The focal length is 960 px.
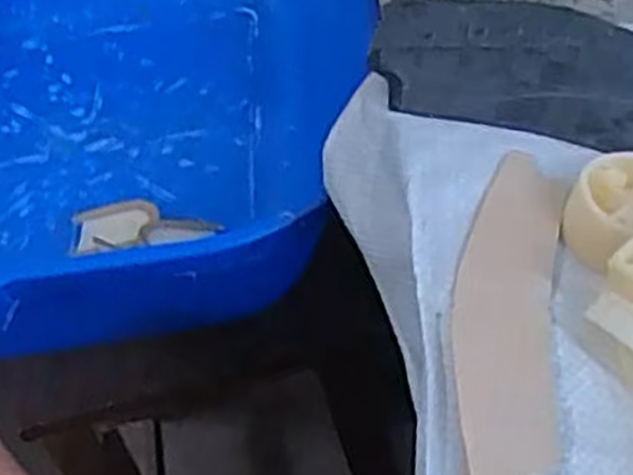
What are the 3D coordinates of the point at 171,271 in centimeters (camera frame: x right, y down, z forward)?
(-7.6, 1.8, 51.6)

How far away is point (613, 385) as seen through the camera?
0.311 meters

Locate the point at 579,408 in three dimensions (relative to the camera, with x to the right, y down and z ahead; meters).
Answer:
(0.085, 0.055, 0.307)

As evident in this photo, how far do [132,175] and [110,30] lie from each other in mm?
214

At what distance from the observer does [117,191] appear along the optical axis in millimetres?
795

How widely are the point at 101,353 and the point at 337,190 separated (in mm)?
296

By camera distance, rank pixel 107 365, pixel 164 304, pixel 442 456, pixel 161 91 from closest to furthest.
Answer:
pixel 442 456
pixel 164 304
pixel 107 365
pixel 161 91

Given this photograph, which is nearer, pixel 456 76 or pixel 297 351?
pixel 456 76

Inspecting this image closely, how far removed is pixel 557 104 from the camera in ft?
1.321

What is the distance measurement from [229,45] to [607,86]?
589mm

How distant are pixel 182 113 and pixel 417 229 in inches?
20.15

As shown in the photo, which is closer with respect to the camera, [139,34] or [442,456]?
[442,456]

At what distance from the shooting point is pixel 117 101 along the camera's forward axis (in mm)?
877

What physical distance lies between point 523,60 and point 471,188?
7.4 centimetres

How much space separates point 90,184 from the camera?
2.632ft

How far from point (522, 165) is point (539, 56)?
0.059 meters

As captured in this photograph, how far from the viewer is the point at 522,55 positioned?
1.359 feet

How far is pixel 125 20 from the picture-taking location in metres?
0.949

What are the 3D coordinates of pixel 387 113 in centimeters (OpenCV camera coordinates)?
(3.2, -5.5, 42.2)

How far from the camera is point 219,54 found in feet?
3.016

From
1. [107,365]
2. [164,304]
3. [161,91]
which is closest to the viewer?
[164,304]

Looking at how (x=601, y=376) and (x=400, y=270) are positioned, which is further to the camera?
(x=400, y=270)

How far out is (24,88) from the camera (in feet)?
3.000
